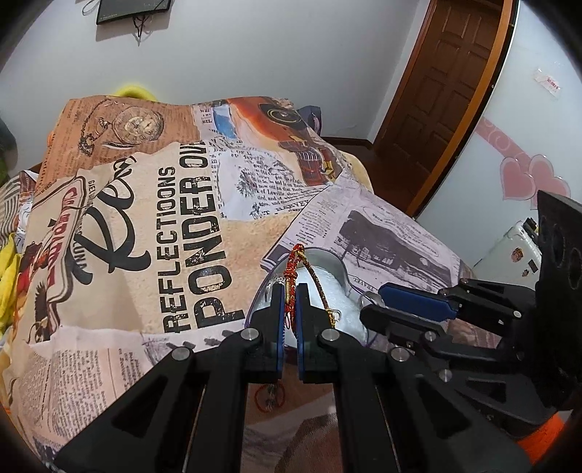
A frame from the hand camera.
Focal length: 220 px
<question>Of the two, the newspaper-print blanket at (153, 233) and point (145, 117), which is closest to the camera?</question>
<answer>The newspaper-print blanket at (153, 233) is closer to the camera.</answer>
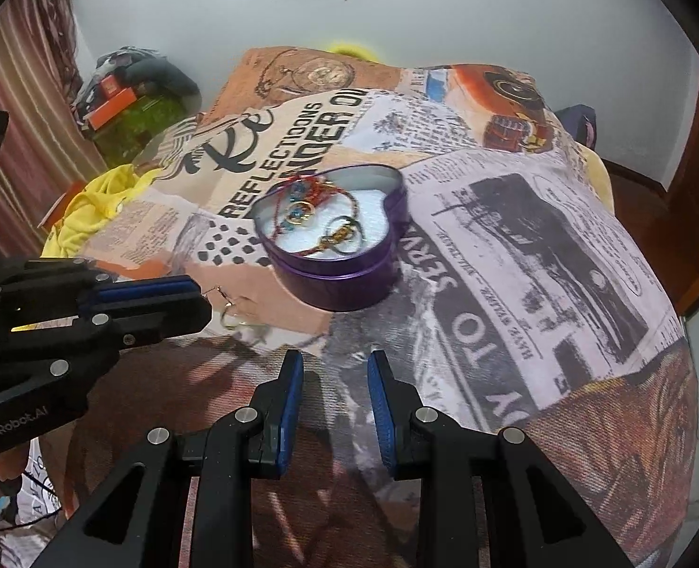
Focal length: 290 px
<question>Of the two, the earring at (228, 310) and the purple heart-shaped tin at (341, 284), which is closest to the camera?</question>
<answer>The purple heart-shaped tin is closer to the camera.</answer>
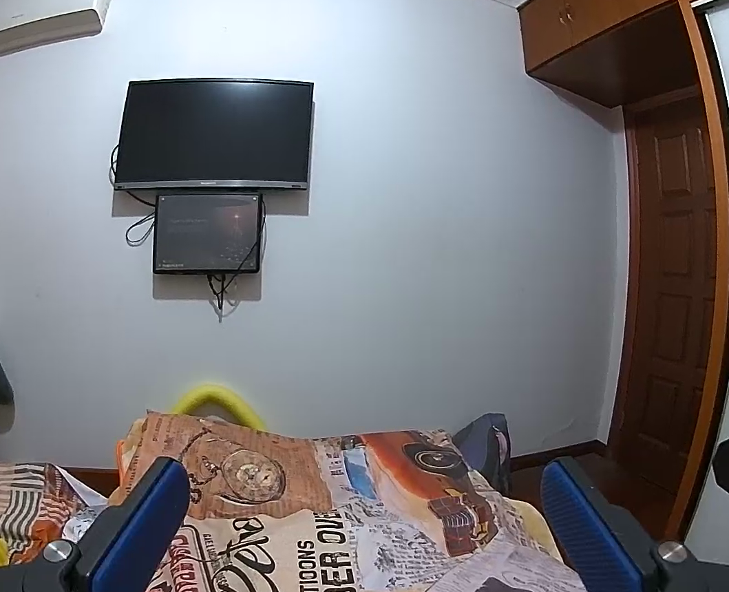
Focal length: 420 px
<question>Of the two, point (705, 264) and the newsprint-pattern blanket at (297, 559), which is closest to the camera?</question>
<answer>The newsprint-pattern blanket at (297, 559) is closer to the camera.</answer>
